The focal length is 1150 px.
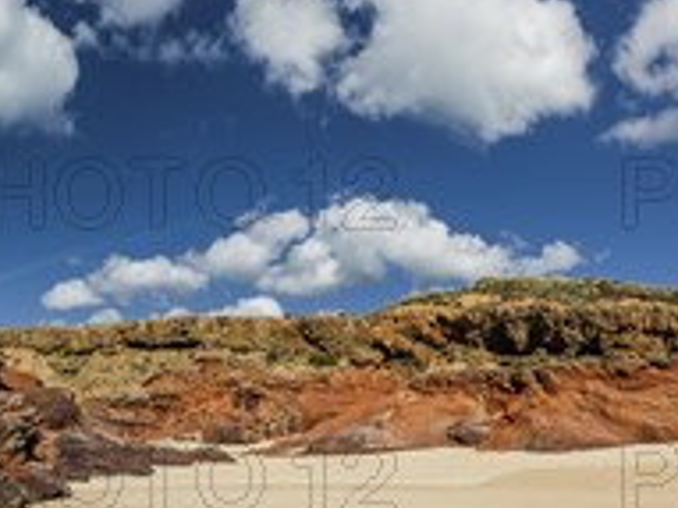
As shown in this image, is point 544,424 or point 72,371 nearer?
point 544,424

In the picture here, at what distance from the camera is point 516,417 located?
100 ft

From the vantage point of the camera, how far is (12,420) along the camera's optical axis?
2149cm

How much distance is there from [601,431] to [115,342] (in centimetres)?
3006

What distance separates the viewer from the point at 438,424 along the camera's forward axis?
31991 mm

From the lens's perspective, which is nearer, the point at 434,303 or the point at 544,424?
the point at 544,424

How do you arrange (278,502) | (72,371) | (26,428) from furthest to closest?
(72,371)
(26,428)
(278,502)

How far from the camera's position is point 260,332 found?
5307cm

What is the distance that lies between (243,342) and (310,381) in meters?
11.0

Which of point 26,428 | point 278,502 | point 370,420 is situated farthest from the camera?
point 370,420

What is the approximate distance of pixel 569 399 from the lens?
1211 inches

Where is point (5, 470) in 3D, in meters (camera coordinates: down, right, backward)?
(3.69, -5.70, -19.30)

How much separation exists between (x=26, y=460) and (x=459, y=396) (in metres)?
15.5

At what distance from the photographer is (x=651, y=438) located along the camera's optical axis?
29401mm

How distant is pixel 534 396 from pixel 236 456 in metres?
8.18

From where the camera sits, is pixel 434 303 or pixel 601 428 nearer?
pixel 601 428

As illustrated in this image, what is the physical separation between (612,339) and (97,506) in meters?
26.0

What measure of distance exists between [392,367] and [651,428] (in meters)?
14.9

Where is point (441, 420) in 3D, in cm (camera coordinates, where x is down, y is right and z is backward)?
(462, 280, -3223)

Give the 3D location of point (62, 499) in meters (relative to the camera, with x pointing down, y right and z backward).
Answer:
(3.97, -4.50, -18.45)

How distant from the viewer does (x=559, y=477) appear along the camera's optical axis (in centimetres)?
2102

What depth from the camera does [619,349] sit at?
130 feet

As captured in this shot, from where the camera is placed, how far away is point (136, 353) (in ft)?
174
